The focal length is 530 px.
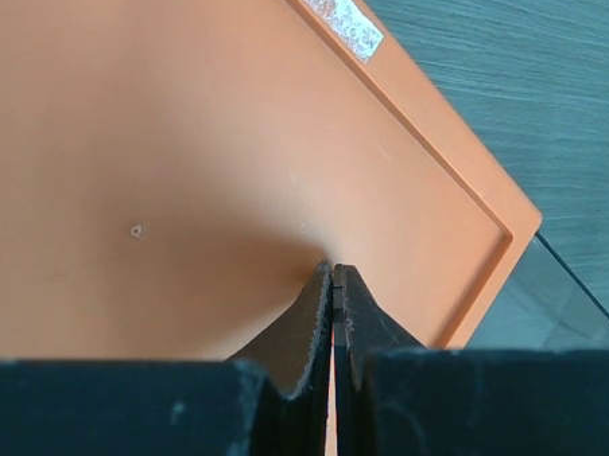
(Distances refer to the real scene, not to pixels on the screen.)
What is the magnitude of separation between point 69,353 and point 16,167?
44 mm

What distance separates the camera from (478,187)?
173 mm

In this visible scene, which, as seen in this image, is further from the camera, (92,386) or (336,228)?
(336,228)

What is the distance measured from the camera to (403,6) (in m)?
0.30

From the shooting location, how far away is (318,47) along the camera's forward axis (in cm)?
13.7

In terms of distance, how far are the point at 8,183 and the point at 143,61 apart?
38 mm

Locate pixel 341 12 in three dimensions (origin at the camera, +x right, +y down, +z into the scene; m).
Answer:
(0.010, -0.056, 0.134)

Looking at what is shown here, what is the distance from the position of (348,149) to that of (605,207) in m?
0.38

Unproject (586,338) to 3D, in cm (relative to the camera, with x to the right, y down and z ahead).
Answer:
(25.7, 10.1, 46.7)

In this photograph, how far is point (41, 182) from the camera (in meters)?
0.11

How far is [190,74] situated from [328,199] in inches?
2.01

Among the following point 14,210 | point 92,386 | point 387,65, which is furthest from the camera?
point 387,65

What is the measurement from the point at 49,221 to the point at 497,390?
0.11m

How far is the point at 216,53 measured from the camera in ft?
0.41

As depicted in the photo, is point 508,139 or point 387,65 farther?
point 508,139

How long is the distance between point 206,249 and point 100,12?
5.9cm

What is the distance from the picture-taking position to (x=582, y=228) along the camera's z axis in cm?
42.8

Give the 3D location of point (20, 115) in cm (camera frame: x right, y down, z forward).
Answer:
(-5.7, -2.3, 10.9)

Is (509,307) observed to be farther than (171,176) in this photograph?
Yes

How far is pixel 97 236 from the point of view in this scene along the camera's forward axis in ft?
0.40

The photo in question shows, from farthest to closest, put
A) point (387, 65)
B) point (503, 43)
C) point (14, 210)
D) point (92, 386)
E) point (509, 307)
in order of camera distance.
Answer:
point (509, 307), point (503, 43), point (387, 65), point (14, 210), point (92, 386)

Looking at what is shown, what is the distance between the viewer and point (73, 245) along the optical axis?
0.396 ft

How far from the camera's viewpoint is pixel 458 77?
32.9 centimetres
